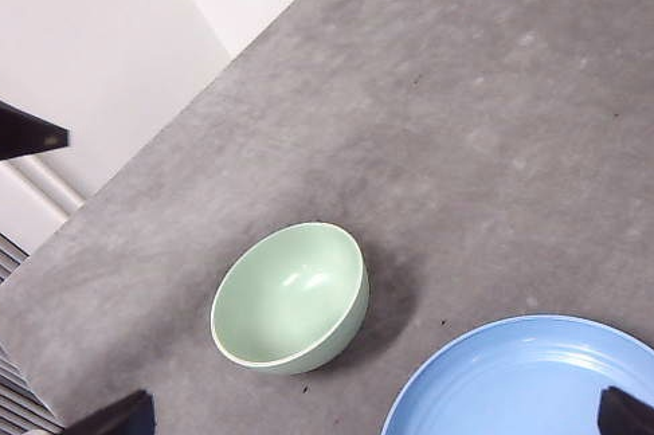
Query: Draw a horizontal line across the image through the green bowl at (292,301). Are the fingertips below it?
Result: yes
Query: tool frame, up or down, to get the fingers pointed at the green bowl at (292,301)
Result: down
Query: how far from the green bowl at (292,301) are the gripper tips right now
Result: 42.2 centimeters
